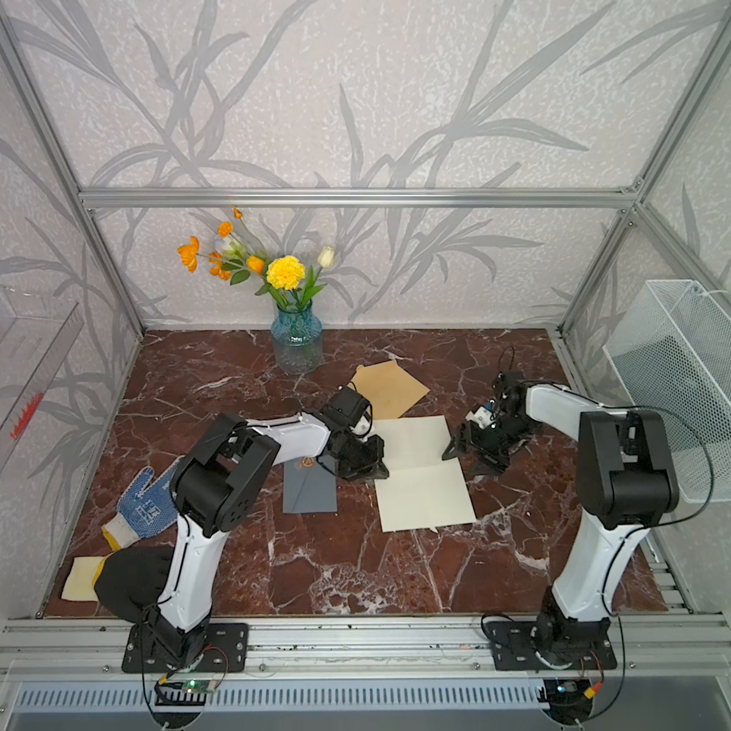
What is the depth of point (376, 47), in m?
0.775
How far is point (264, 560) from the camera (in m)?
0.849
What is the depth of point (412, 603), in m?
0.799
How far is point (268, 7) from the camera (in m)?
0.732
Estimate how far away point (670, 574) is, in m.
0.850
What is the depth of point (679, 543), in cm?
87.8
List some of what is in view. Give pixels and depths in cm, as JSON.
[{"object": "blue glass vase", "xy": [297, 335], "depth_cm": 105.1}, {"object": "left green circuit board", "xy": [206, 687], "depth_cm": 70.9}, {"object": "yellow orange flower bouquet", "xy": [232, 255], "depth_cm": 103.0}, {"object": "right circuit board", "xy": [568, 702], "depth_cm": 70.2}]
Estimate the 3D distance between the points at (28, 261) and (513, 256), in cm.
105.8
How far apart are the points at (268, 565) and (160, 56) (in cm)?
93.2
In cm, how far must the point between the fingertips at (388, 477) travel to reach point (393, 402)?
19.7
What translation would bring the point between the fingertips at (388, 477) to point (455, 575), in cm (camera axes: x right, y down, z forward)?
10.9, 15.2, -11.6
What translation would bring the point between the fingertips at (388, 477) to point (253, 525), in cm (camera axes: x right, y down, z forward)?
-27.5, 8.2, -5.5
